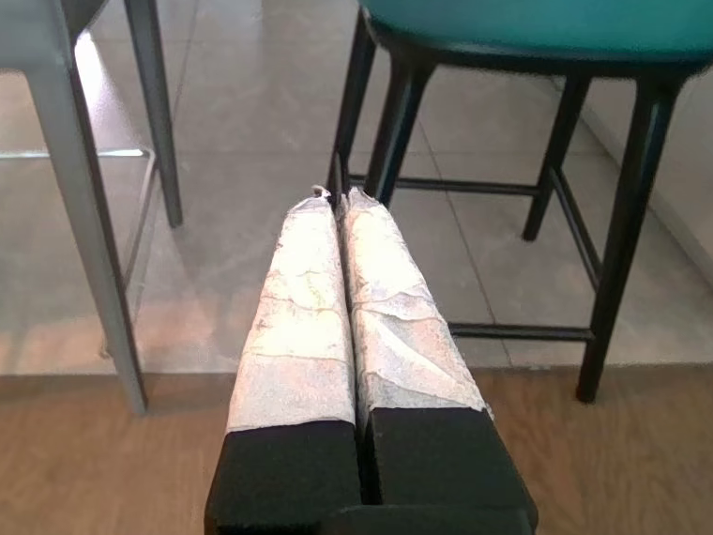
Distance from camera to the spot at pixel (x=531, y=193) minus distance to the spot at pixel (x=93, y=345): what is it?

19.1 cm.

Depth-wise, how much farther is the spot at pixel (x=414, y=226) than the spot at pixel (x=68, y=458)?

41.7 cm.

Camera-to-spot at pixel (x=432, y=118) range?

148.6 cm.

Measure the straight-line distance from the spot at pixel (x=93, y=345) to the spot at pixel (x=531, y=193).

77.9 cm.

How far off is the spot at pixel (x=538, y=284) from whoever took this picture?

110.7 cm.

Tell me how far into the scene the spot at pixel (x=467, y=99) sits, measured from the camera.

155.8 cm.

